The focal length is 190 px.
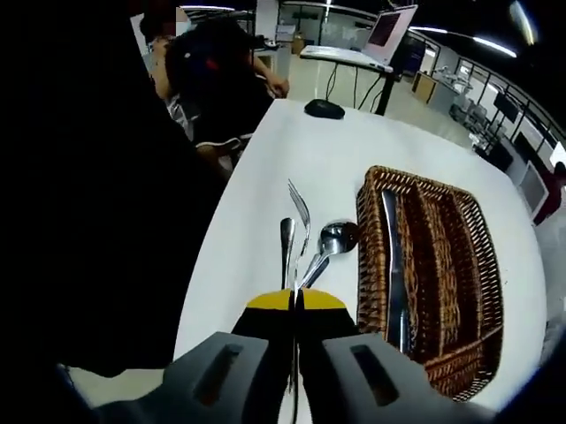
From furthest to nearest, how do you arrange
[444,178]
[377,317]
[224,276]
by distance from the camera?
[444,178], [224,276], [377,317]

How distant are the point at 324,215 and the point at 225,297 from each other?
161 millimetres

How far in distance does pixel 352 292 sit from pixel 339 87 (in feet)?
11.84

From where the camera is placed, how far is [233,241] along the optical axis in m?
0.21

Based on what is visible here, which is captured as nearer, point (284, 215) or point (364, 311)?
point (364, 311)

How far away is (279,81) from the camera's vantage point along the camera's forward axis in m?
0.71

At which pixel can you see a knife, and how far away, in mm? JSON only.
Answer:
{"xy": [393, 256], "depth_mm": 197}

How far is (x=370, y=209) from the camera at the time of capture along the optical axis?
0.20 m

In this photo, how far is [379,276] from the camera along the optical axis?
5.99 inches

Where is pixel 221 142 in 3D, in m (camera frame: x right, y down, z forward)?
(-0.277, -0.249, 0.658)

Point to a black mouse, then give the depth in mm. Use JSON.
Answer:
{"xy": [325, 108], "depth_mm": 407}

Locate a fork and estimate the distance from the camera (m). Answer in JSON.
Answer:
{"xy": [301, 212], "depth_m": 0.247}

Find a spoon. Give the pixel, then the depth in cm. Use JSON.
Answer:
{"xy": [336, 237], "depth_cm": 21.8}

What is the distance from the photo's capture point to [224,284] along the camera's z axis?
182mm

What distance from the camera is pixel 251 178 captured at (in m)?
0.28

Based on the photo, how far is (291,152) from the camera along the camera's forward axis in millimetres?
323

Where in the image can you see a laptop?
(389, 31)

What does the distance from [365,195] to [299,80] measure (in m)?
3.56

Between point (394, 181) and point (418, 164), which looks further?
point (418, 164)

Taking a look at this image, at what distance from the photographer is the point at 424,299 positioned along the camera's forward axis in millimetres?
161

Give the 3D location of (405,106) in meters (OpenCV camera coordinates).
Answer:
(2.264, -2.022, 2.857)

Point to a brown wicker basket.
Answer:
(451,256)

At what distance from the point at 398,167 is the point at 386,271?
0.748 ft
